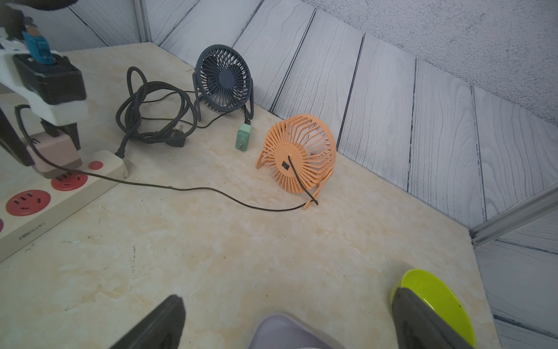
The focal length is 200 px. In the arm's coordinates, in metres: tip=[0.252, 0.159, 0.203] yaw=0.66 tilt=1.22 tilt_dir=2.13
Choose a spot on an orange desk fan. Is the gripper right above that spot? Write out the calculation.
Orange desk fan: at (299, 143)
Spot straight below the gripper: (238, 346)
Gap right in the picture ≈ 0.055 m
Gap up in the picture ≈ 0.251 m
Picture right, in the arm's axes = (cos(yaw), sin(yaw)) = (cos(0.66), sin(0.66)) = (0.790, 0.613)
Picture up, in the arm's axes = (-sin(yaw), cos(yaw)) = (-0.613, 0.790)
Move = gap right × picture right + gap up × picture up = 0.055 × (0.790, 0.613) + 0.251 × (-0.613, 0.790) = (-0.110, 0.232) m
New position = tip + move = (0.252, 0.159) + (-0.110, 0.232) = (0.142, 0.391) m
Distance to move = √((-0.110)² + 0.232²) = 0.257 m
Lined up (within 0.02 m)? 0.257 ≥ 0.02, so no
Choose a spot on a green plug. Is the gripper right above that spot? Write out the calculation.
Green plug: at (243, 136)
Spot straight below the gripper: (238, 346)
Gap right in the picture ≈ -0.041 m, after correcting for the viewing angle (in raw pixels, the point is right of the landing spot)
Gap up in the picture ≈ 0.328 m
Picture right, in the arm's axes = (cos(yaw), sin(yaw)) = (cos(0.66), sin(0.66)) = (0.790, 0.613)
Picture up, in the arm's axes = (-sin(yaw), cos(yaw)) = (-0.613, 0.790)
Move = gap right × picture right + gap up × picture up = -0.041 × (0.790, 0.613) + 0.328 × (-0.613, 0.790) = (-0.233, 0.234) m
New position = tip + move = (0.252, 0.159) + (-0.233, 0.234) = (0.019, 0.393) m
Distance to move = √((-0.233)² + 0.234²) = 0.330 m
Lined up (within 0.02 m)? 0.330 ≥ 0.02, so no
